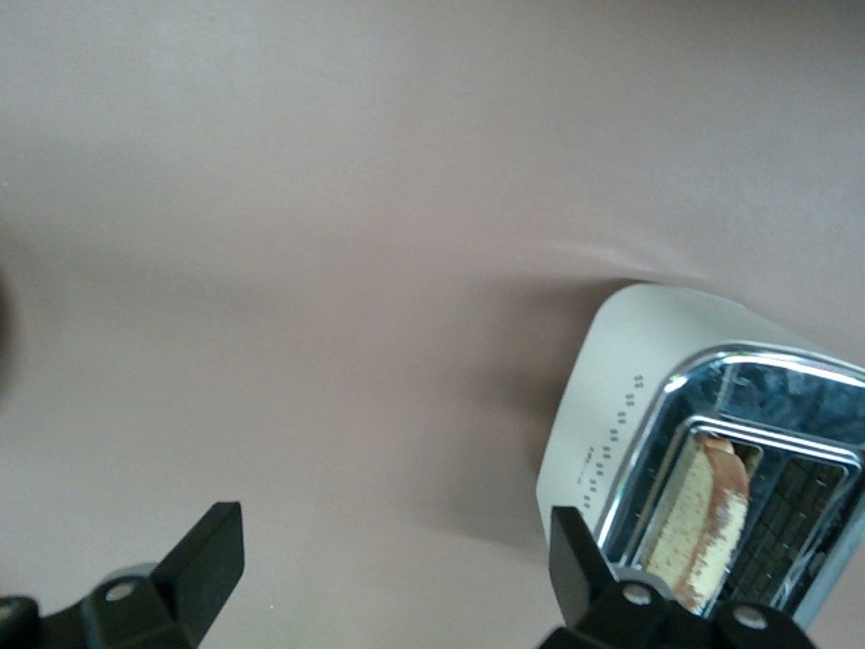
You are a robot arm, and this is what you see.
Give the fingertip-relative position of the toaster at (677,365), gripper frame.
Travel 0.151m right, 0.021m up and 0.138m forward.
How much farther forward along the tool axis is the bread at (700,513) than the fingertips?
Around 0.123m to go.
Does the end effector need a leftward or rightward shift to align with the bread at (700,513)?
Going by the photo, right.
